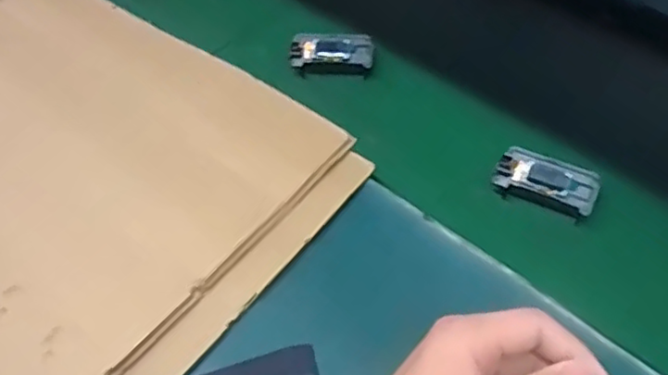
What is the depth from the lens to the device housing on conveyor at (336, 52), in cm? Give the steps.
Edges: (289, 52), (374, 53)
True size across the line of sight ≈ 7.4 cm
Size in pixels = √((374 - 289)² + (53 - 52)²) = 85 px
Focal length ≈ 650 px
Distance from the camera = focal length · true size / size in pixels = 650 · 7.4 / 85 = 56.6 cm
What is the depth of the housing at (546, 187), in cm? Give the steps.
Edges: (495, 164), (597, 198)
True size across the line of sight ≈ 7.8 cm
Size in pixels = √((597 - 495)² + (198 - 164)²) = 108 px
Distance from the camera = focal length · true size / size in pixels = 650 · 7.8 / 108 = 46.9 cm
